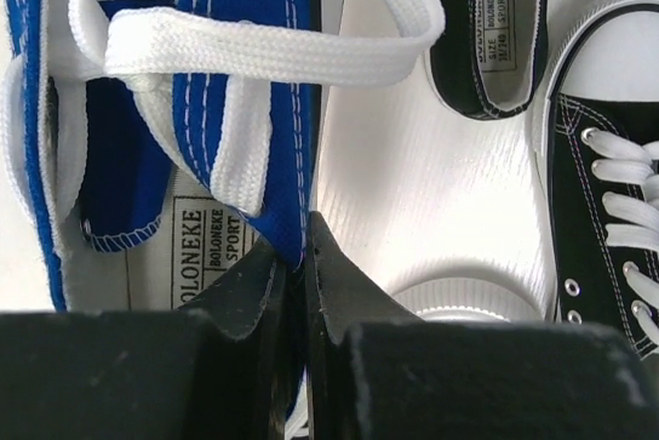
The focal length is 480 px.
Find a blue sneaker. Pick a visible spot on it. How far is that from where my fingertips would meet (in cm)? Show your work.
Where the fingertips would meet: at (298, 218), depth ~ 14.9 cm
Blue sneaker: at (173, 62), depth ~ 9.5 cm
Forward = object depth - fingertip depth = 9.5 - 14.9 = -5.4 cm
Right of the fingertips ~ -2.4 cm
Down from the fingertips ~ -3.9 cm
Distance = sqrt(forward**2 + right**2 + down**2) = sqrt((-5.4)**2 + (-2.4)**2 + (-3.9)**2) = 7.1 cm
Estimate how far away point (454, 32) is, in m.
0.238
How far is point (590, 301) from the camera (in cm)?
24.6
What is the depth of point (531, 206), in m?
0.289
